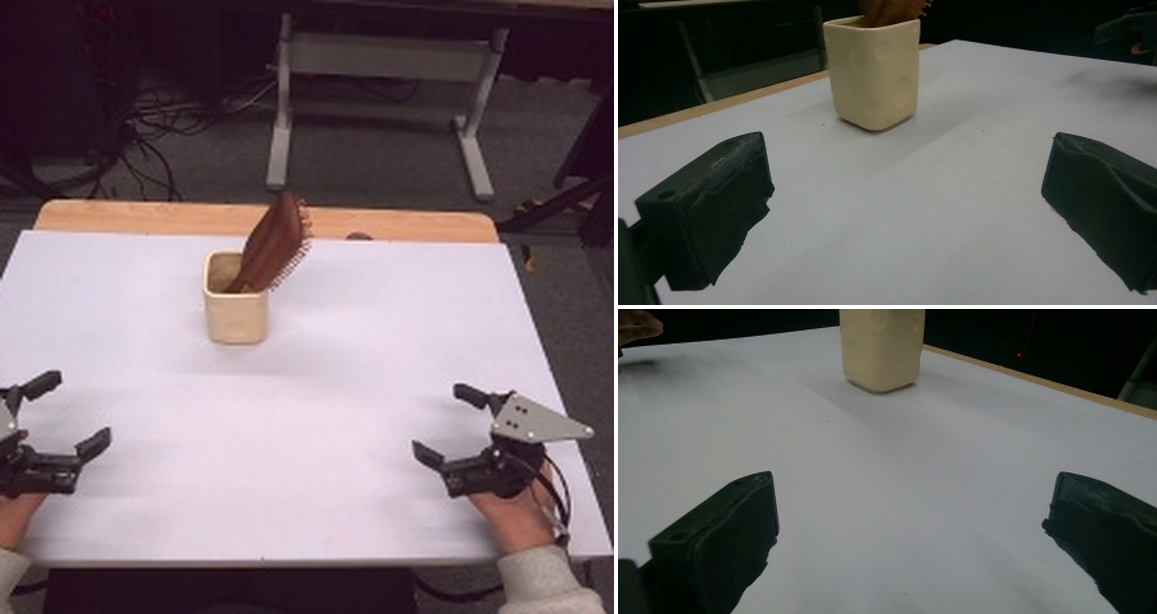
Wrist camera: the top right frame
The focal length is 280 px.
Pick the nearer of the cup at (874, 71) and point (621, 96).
The cup at (874, 71).

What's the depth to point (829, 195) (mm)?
229 millimetres.

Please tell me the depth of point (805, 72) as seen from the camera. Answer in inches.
74.5 inches.

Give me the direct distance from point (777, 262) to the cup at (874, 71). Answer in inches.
7.2 inches.

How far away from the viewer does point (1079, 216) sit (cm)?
7.4 centimetres.

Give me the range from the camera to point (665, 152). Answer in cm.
29.1 centimetres.

